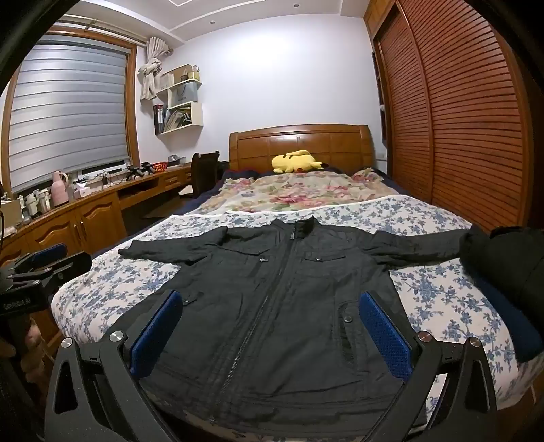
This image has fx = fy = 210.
The estimated depth of point (433, 161) from the camera is 0.85 m.
Point (161, 183) lies at roughly 1.59 m from the camera.
The distance from the camera to point (393, 140) is 1.37 m.
Looking through the camera, point (143, 134) is about 1.76 m away.
